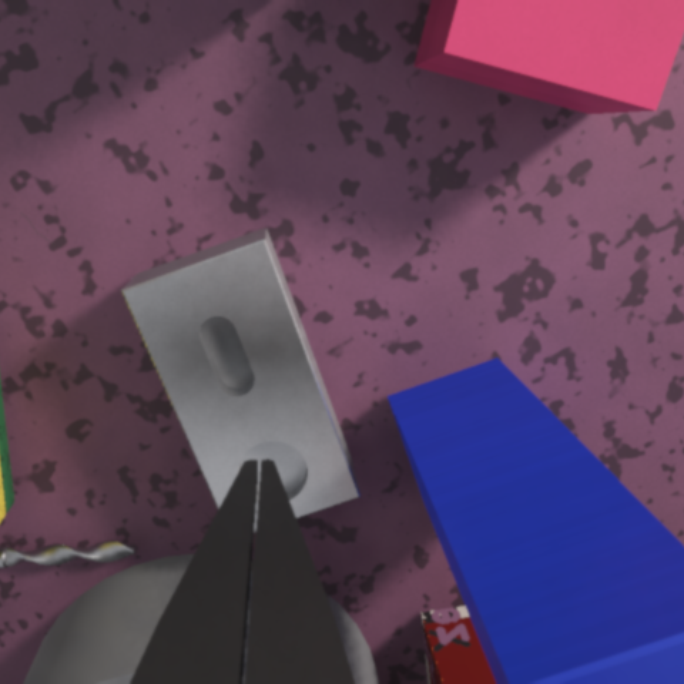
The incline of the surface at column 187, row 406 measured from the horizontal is 0°.
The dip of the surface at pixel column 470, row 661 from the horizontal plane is 90°.
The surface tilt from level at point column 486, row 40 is 0°.
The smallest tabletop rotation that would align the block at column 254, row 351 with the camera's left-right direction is 71°.
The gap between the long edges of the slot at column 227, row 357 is 1 centimeter.
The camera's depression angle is 73°.
